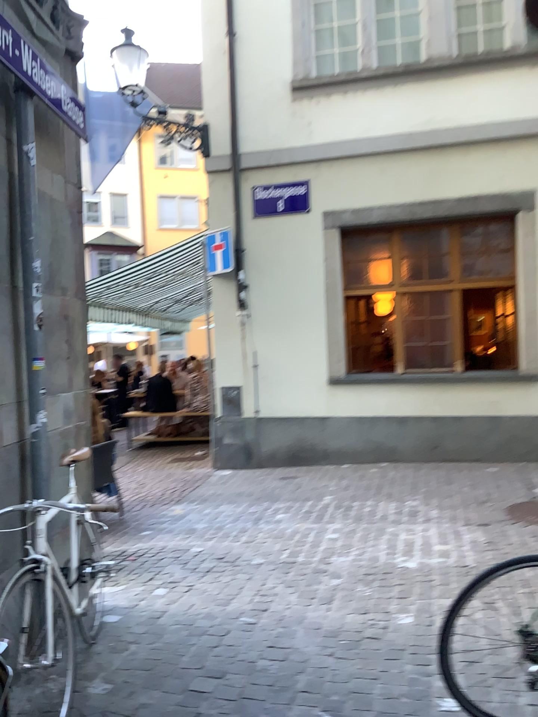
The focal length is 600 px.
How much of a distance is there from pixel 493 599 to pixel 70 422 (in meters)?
2.45

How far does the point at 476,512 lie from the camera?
4965 mm

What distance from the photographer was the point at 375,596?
3.36 m

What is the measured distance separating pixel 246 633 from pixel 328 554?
51.4 inches

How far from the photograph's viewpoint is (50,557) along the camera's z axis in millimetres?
2236

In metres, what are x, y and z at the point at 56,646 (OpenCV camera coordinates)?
(-0.75, 1.05, 2.12)

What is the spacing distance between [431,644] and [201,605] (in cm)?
127

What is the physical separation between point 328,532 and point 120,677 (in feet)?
7.90

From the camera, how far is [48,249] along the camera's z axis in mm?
3072

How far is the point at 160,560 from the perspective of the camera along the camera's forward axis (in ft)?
13.9

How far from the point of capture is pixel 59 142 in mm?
3211

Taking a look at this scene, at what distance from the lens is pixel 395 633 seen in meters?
2.90

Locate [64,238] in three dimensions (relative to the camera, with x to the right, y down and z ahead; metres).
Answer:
(-1.11, -0.62, 3.27)

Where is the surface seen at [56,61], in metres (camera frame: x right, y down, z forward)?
(-1.16, -1.59, 3.27)

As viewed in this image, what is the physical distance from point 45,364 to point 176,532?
2440 mm

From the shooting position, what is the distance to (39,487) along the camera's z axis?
2.83 metres

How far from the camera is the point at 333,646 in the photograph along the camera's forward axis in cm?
280
